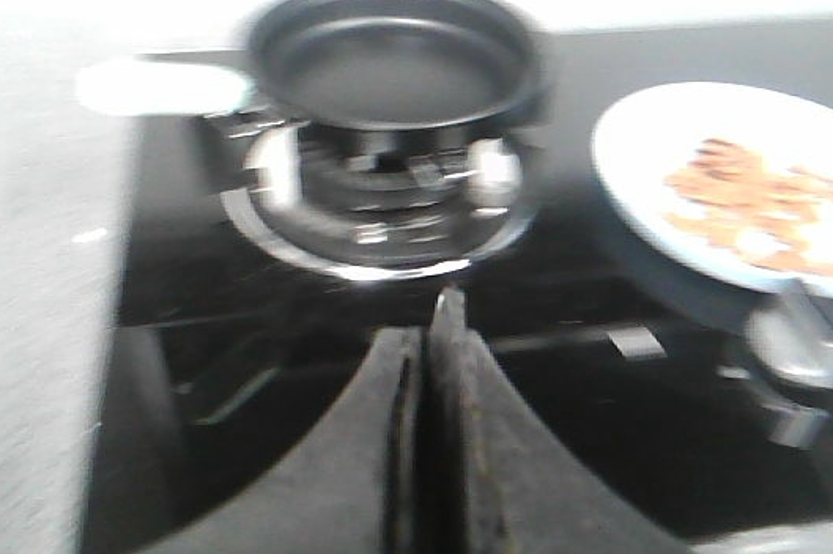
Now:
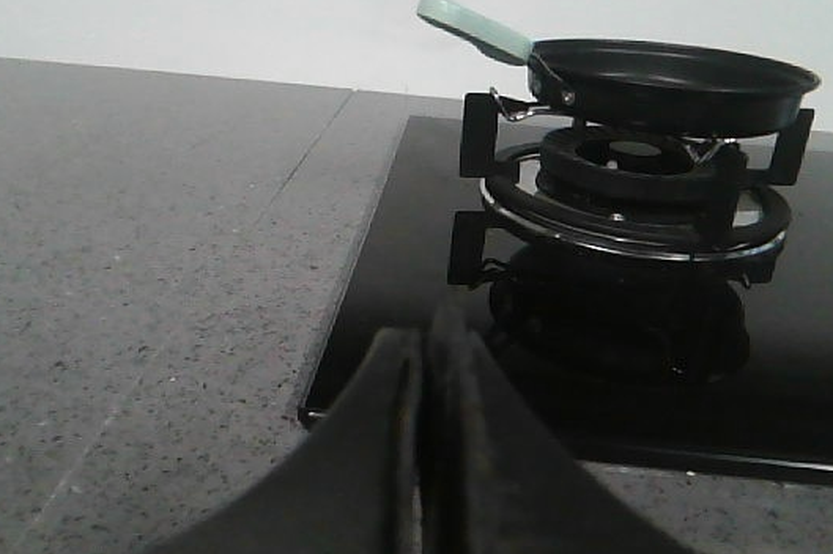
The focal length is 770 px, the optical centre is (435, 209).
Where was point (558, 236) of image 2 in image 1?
[314, 267]
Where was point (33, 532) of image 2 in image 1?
out of view
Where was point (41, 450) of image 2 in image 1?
out of view
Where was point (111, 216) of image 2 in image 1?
out of view
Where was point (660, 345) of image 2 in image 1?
hidden
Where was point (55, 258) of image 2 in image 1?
out of view
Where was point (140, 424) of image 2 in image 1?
out of view
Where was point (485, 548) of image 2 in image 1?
on the gripper
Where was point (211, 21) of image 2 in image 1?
out of view
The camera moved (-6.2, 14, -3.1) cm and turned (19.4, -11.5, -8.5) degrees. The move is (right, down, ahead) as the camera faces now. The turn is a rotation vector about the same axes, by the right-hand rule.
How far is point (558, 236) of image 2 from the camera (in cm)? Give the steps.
Same point in image 1: (314, 267)
Lens distortion: small
Corrected for the turn = (314, 267) rotated by (-19.4, 11.5, 8.5) degrees = (439, 535)
Shift in y = 535 - 236 = 299 px
Pixels from centre = 535 - 209 = 326 px
Depth = (focal length * move down - pixels from centre * move ahead) / shift = (770 * 14 - 326 * (-3.1)) / 299 = (10780 - (-1010.6)) / 299 = 11790.6 / 299 = 39.4 cm
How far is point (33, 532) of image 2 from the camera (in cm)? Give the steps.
Same point in image 1: out of view, so can't triangulate
Depth by eye: about 20.4 cm
